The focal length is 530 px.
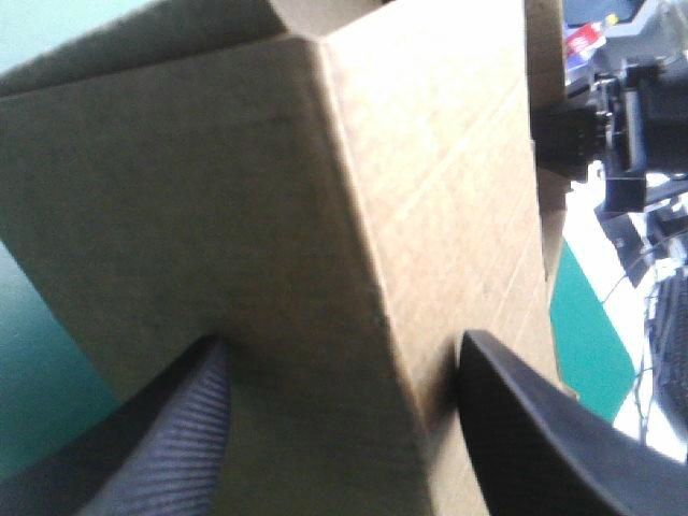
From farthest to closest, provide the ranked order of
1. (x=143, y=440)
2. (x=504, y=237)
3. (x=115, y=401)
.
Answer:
(x=115, y=401)
(x=504, y=237)
(x=143, y=440)

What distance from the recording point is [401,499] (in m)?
0.12

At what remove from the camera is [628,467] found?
0.221 feet

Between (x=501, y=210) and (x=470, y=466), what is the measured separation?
0.07 m

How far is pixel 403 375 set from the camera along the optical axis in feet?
0.33

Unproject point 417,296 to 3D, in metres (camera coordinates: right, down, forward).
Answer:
(0.015, 0.013, 0.104)

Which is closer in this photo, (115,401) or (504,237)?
(504,237)

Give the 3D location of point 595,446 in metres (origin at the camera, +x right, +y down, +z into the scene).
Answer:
(0.035, 0.029, 0.073)

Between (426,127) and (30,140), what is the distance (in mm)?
85

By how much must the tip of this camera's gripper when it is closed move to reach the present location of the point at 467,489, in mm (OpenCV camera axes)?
(30, 33, 13)

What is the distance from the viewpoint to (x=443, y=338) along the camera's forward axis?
11.7 centimetres

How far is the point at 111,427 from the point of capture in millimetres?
80

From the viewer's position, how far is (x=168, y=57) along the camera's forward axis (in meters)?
0.09

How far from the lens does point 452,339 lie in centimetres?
12.2

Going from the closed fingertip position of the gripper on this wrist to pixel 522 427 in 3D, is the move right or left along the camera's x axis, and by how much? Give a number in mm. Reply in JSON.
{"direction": "right", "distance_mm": 27}

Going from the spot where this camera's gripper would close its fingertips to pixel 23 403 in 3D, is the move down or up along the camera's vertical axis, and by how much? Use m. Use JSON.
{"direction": "down", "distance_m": 0.061}

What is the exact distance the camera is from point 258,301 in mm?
106

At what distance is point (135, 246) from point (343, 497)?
0.08 metres

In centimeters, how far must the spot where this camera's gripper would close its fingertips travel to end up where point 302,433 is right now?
1.9

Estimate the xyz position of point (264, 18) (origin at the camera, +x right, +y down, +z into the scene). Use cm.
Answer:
(-1.1, -3.0, 7.6)

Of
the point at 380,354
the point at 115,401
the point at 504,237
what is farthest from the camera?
the point at 115,401

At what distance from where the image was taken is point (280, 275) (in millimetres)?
98

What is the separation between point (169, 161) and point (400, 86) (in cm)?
4.4

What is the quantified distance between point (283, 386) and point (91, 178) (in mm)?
60

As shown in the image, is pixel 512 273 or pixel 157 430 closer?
pixel 157 430

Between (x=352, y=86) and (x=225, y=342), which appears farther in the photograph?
(x=225, y=342)

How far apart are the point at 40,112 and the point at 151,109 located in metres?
0.03
